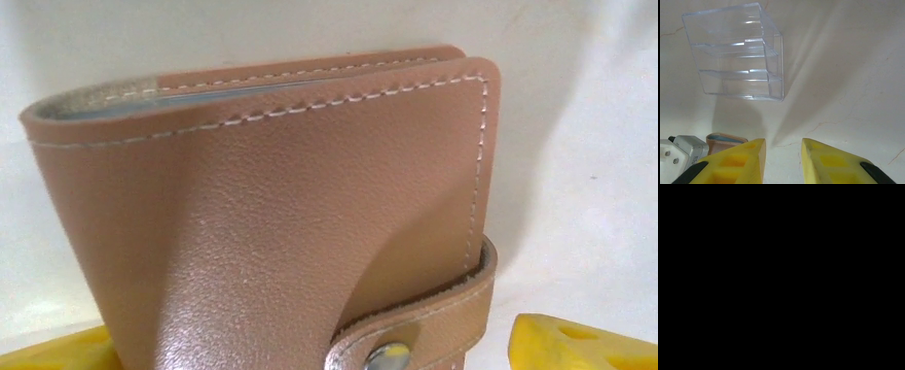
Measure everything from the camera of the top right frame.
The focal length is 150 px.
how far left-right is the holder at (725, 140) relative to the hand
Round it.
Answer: 0.11 m to the left.
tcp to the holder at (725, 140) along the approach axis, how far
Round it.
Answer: 0.14 m.
